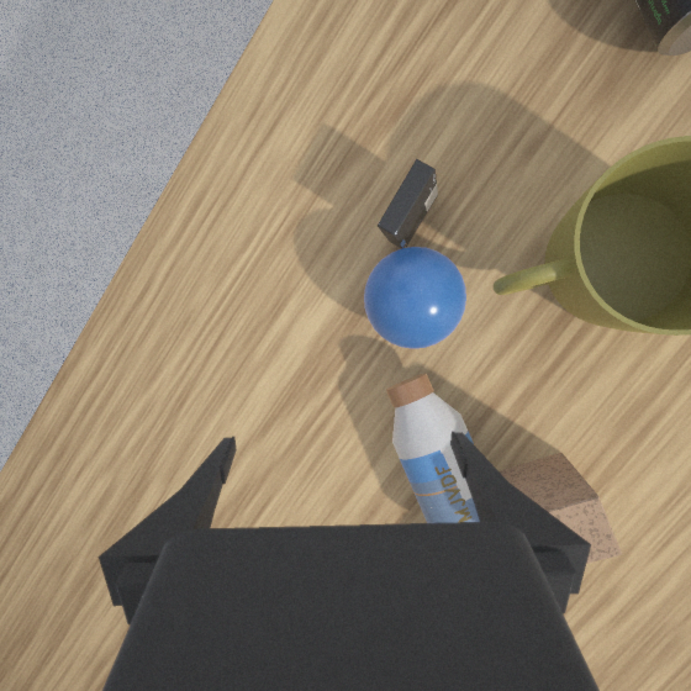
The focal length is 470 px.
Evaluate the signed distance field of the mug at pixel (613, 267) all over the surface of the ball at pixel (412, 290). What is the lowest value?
0.017m
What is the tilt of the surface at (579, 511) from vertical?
89 deg
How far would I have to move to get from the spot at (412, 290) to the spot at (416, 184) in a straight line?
0.063m
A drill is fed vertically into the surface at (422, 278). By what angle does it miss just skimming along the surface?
67 deg
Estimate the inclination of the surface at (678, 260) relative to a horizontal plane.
0 deg
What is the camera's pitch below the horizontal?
77 deg
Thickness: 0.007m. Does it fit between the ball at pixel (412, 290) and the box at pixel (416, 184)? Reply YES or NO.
NO
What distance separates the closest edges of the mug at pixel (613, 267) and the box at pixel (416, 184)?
0.065m
